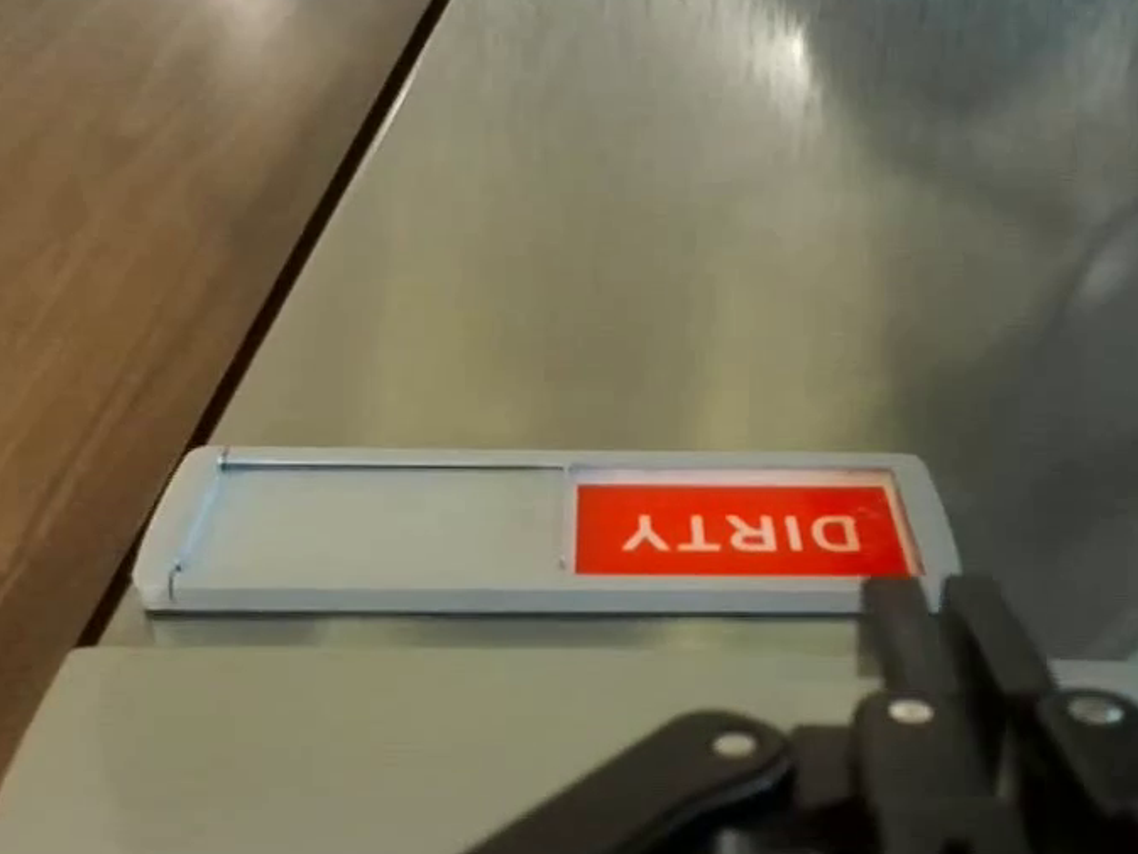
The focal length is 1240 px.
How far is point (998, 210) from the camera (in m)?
0.468
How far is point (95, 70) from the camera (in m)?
0.529
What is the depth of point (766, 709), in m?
0.238
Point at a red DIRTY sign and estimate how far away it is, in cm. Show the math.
Position in the image: (675, 528)
Endpoints: (576, 527), (905, 531)
Span in pixels = √((905 − 576)² + (531 − 527)²) = 329 px
Physical span ≈ 7.7 cm
Distance = focal length × physical span / span in pixels = 1240 × 7.7 / 329 = 29.0 cm
